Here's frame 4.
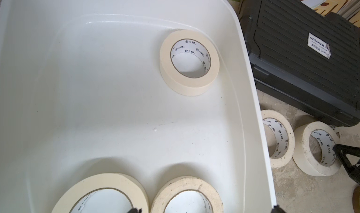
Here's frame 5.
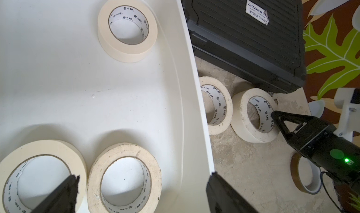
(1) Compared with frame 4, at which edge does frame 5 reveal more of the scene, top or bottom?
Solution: bottom
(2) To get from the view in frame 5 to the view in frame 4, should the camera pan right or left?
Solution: left
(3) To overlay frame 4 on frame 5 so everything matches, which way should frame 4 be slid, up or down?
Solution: up
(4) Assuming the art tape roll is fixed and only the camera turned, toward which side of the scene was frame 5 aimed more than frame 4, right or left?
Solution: right
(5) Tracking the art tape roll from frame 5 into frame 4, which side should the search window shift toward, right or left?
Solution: right
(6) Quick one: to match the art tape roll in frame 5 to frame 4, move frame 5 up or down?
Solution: down
